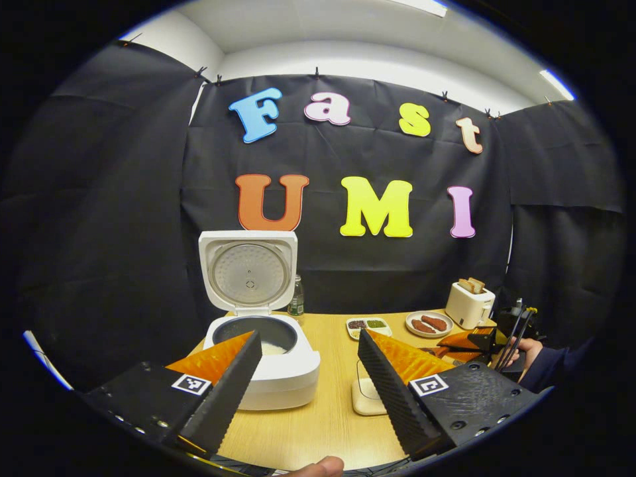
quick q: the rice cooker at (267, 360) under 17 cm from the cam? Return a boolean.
False
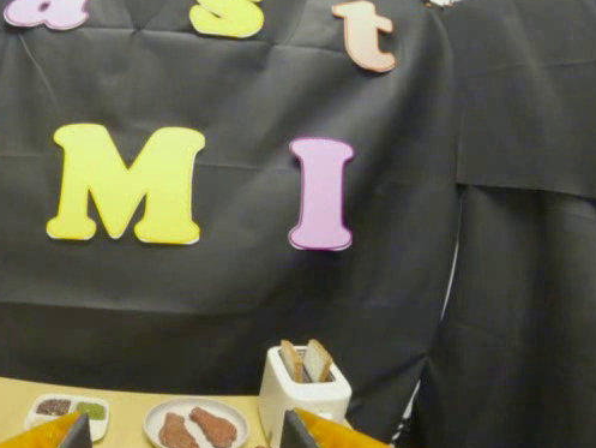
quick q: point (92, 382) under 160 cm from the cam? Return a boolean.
True
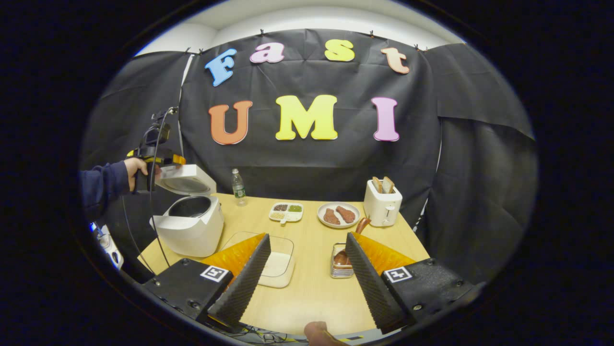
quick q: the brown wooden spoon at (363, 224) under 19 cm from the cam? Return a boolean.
False
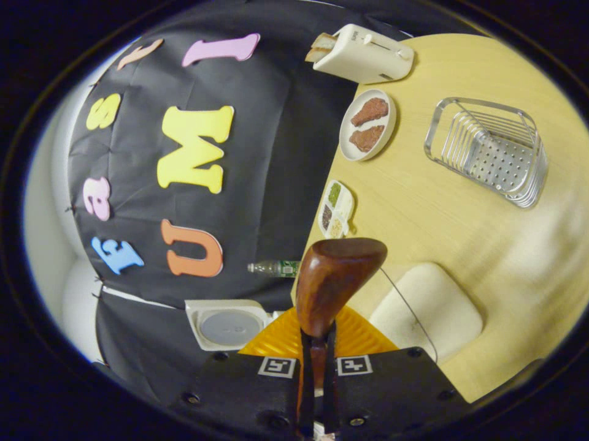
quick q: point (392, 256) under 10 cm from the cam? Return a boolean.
False
